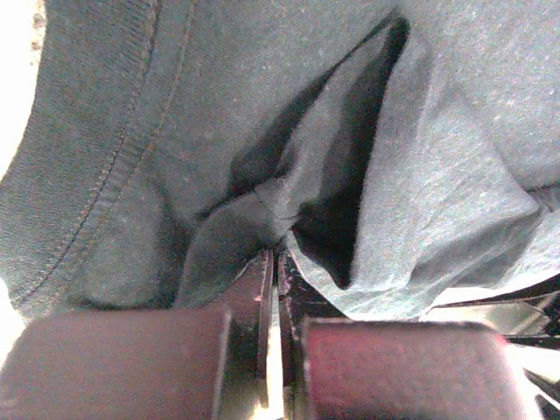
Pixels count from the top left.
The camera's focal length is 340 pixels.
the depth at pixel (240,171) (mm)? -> 113 millimetres
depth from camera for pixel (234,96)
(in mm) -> 95 millimetres
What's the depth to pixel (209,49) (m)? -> 0.083 metres
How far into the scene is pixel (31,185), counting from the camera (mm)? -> 88 millimetres
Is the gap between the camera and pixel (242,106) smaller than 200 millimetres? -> yes
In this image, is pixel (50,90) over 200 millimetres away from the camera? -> no
